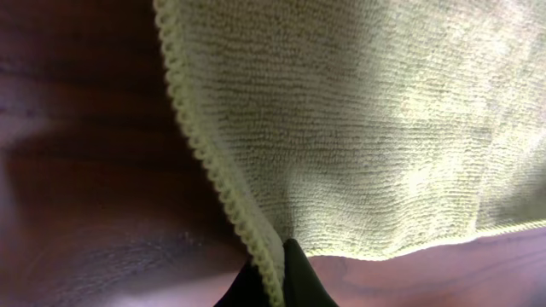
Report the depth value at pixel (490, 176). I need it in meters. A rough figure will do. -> around 0.14 m
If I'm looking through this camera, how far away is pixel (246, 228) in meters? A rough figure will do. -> around 0.08 m
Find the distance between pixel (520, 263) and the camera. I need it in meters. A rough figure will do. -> around 0.22 m
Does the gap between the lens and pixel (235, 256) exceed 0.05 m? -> yes
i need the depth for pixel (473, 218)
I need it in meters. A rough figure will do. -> around 0.14 m
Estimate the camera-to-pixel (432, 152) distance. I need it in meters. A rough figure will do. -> around 0.12 m
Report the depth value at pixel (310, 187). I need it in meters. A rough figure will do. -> around 0.09 m
